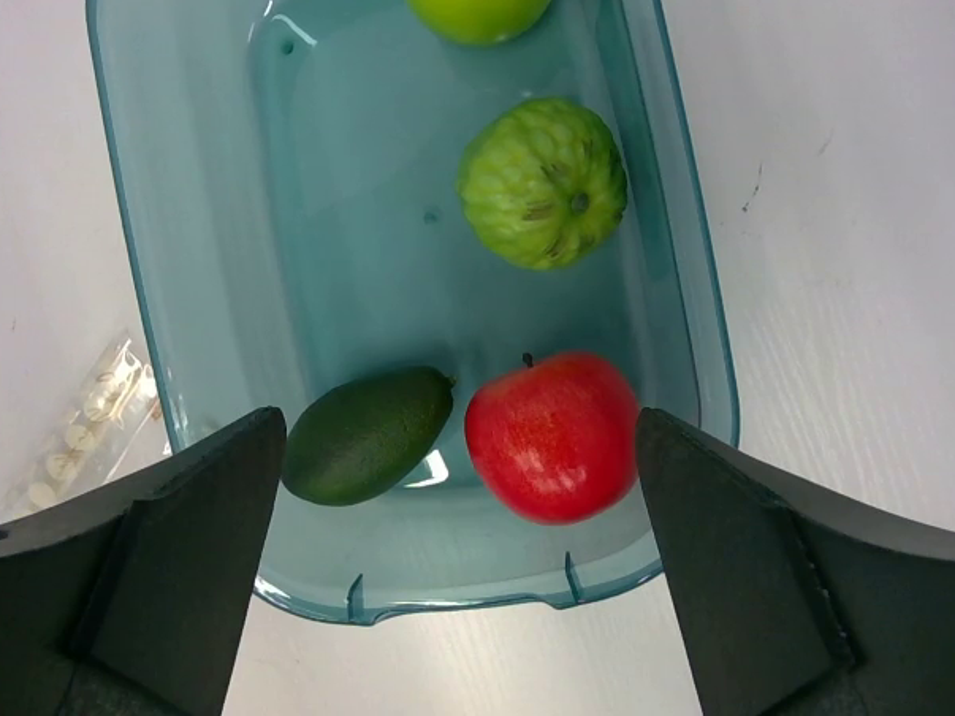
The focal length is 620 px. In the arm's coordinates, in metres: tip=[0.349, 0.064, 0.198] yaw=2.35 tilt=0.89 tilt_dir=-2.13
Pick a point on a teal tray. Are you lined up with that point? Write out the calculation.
Teal tray: at (688, 241)
Going straight down, the gripper lands at: (535, 385)
Gap right in the image: about 0.060 m
Gap up in the image: about 0.056 m
Image right, in the arm's axes = (cos(yaw), sin(yaw)) = (cos(2.35), sin(2.35)) = (-0.703, 0.711)
Image up, in the arm's axes = (-sin(yaw), cos(yaw)) = (-0.711, -0.703)
Move = gap right * image right + gap up * image up = 0.060 * (-0.703, 0.711) + 0.056 * (-0.711, -0.703) = (-0.082, 0.003) m
Target = tip + move = (0.349, 0.064) + (-0.082, 0.003) = (0.267, 0.067) m
Distance to move = sqrt((-0.082)^2 + 0.003^2) = 0.082 m
Lined up (within 0.02 m)? 0.082 >= 0.02, so no
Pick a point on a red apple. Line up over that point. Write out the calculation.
Red apple: at (553, 436)
Going straight down, the gripper lands at: (535, 385)
Gap right in the image: about 0.009 m
Gap up in the image: about -0.020 m
Image right, in the arm's axes = (cos(yaw), sin(yaw)) = (cos(2.35), sin(2.35)) = (-0.703, 0.711)
Image up, in the arm's axes = (-sin(yaw), cos(yaw)) = (-0.711, -0.703)
Move = gap right * image right + gap up * image up = 0.009 * (-0.703, 0.711) + (-0.020) * (-0.711, -0.703) = (0.008, 0.020) m
Target = tip + move = (0.349, 0.064) + (0.008, 0.020) = (0.357, 0.084) m
Distance to move = sqrt(0.008^2 + 0.020^2) = 0.022 m
Lined up already (within 0.02 m)? 0.022 >= 0.02, so no
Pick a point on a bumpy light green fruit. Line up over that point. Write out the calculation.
Bumpy light green fruit: at (545, 182)
Going straight down, the gripper lands at: (535, 385)
Gap right in the image: about 0.006 m
Gap up in the image: about 0.083 m
Image right, in the arm's axes = (cos(yaw), sin(yaw)) = (cos(2.35), sin(2.35)) = (-0.703, 0.711)
Image up, in the arm's axes = (-sin(yaw), cos(yaw)) = (-0.711, -0.703)
Move = gap right * image right + gap up * image up = 0.006 * (-0.703, 0.711) + 0.083 * (-0.711, -0.703) = (-0.063, -0.054) m
Target = tip + move = (0.349, 0.064) + (-0.063, -0.054) = (0.286, 0.010) m
Distance to move = sqrt((-0.063)^2 + (-0.054)^2) = 0.083 m
Lined up already (within 0.02 m)? 0.083 >= 0.02, so no
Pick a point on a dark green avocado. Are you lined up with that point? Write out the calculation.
Dark green avocado: at (366, 436)
Going straight down, the gripper lands at: (535, 385)
Gap right in the image: about -0.084 m
Gap up in the image: about -0.027 m
Image right, in the arm's axes = (cos(yaw), sin(yaw)) = (cos(2.35), sin(2.35)) = (-0.703, 0.711)
Image up, in the arm's axes = (-sin(yaw), cos(yaw)) = (-0.711, -0.703)
Move = gap right * image right + gap up * image up = -0.084 * (-0.703, 0.711) + (-0.027) * (-0.711, -0.703) = (0.078, -0.041) m
Target = tip + move = (0.349, 0.064) + (0.078, -0.041) = (0.427, 0.023) m
Distance to move = sqrt(0.078^2 + (-0.041)^2) = 0.088 m
Lined up (within 0.02 m)? 0.088 >= 0.02, so no
